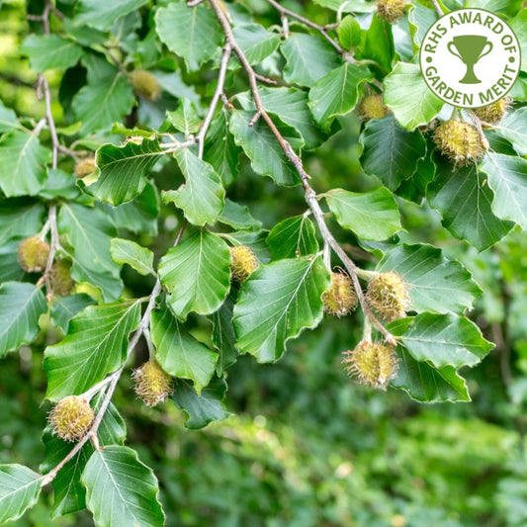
how far the green leaf near x=79, y=461 from the young leaf near x=279, y=305
I need it in centimeters. Round it.
Answer:
From the green leaf near x=79, y=461 to the young leaf near x=279, y=305 it is 17 cm.
What depth would a depth sensor at the camera report for the thin twig near x=214, y=100 in centimeters? Round it.
Answer:
The depth of the thin twig near x=214, y=100 is 70 cm.
Please report the distance between the lens and the young leaf near x=279, y=305. I need it in centimeters. Round it.
Answer:
The estimated depth of the young leaf near x=279, y=305 from the camera is 62 cm.
how far between the point at x=230, y=165 and the thin twig near x=214, y=100
I need it in centimeters. Round it.
Answer:
Measured point to point, the point at x=230, y=165 and the thin twig near x=214, y=100 are 5 cm apart.
How far from the camera would you say the green leaf near x=79, y=461 is in centimeters? Round it.
Answer:
The green leaf near x=79, y=461 has a depth from the camera of 62 cm.
